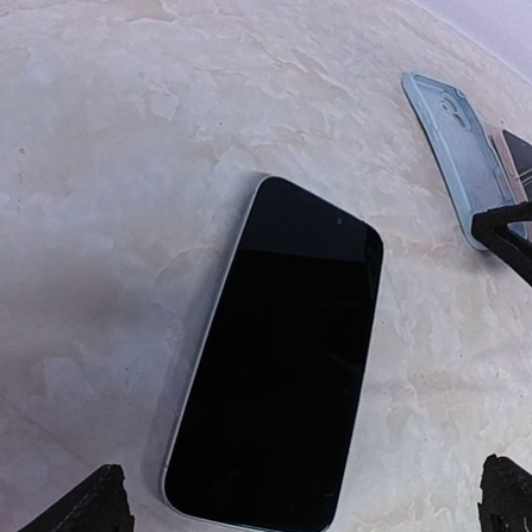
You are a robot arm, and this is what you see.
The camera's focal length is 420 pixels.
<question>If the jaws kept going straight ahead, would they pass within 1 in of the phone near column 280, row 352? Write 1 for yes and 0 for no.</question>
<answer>1</answer>
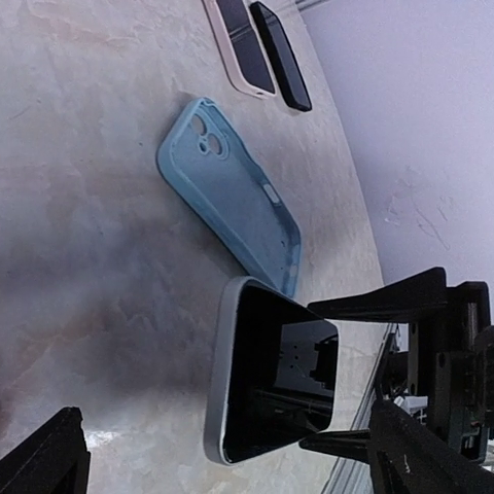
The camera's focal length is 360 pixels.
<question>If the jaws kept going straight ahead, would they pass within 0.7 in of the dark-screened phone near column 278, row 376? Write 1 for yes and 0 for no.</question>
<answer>0</answer>
